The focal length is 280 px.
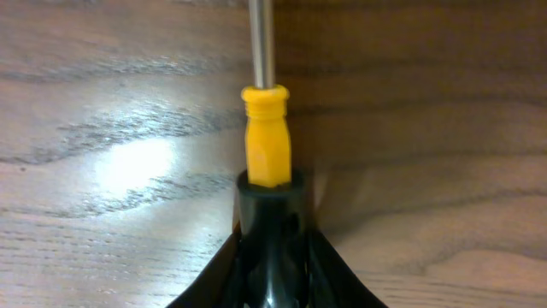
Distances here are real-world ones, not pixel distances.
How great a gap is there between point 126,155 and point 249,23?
51 millimetres

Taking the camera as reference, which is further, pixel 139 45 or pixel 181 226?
pixel 181 226

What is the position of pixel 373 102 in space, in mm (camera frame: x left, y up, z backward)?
(-27, 13, -74)

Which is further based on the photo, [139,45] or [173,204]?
[173,204]

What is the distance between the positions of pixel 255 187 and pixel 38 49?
0.211 feet

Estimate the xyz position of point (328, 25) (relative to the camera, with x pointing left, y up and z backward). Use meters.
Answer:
(-0.014, 0.030, -0.066)

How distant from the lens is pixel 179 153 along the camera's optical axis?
8.1 centimetres

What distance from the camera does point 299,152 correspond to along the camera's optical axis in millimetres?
80

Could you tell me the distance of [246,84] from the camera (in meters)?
0.072

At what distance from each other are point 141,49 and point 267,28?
3.2 centimetres

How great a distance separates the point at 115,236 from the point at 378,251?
91mm

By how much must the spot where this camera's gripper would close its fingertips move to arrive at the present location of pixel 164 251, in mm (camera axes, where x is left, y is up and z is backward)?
(38, 0, -3)

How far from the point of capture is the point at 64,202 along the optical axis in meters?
0.088

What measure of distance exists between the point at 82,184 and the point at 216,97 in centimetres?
5.2

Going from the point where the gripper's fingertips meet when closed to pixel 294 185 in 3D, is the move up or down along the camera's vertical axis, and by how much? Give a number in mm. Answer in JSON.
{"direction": "up", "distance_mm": 26}

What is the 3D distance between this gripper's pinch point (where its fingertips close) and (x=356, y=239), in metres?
0.030

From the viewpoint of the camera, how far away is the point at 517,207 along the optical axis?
8.9cm

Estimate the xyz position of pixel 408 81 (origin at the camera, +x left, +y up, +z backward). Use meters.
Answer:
(-0.035, 0.018, -0.071)

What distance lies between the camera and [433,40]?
67 millimetres

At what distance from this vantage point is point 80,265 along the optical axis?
101 millimetres

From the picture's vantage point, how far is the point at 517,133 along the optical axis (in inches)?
3.06

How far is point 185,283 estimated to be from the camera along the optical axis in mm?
105

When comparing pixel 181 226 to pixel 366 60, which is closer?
pixel 366 60

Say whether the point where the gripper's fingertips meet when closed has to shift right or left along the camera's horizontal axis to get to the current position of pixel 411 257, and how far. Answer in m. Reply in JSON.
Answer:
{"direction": "right", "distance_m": 0.051}

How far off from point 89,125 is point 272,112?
5.2 cm
